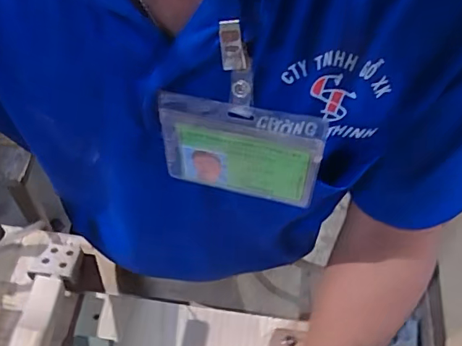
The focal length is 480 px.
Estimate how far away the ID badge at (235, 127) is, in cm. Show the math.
Endpoints: (238, 20), (238, 193)
Physical size ≈ 10.4 cm
Size in the image = 193 - 20 = 173 px
Distance from the camera = focal length · physical size / size in the image = 480 · 10.4 / 173 = 28.9 cm
